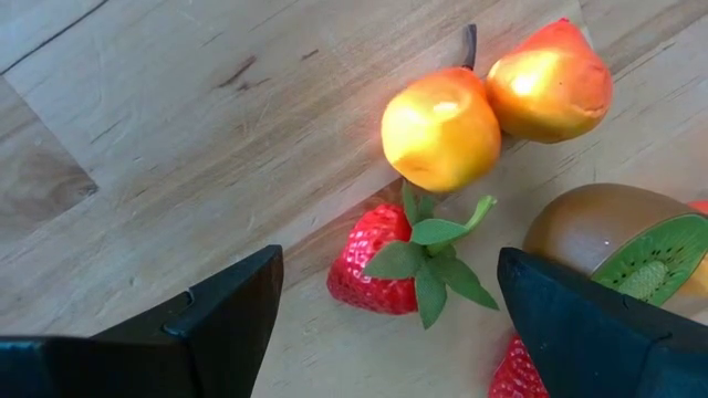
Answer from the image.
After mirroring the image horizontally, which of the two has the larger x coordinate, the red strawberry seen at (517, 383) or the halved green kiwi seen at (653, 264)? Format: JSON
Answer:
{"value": "the red strawberry"}
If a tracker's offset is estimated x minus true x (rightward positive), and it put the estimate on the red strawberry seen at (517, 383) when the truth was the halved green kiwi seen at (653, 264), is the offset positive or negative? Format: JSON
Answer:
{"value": "negative"}
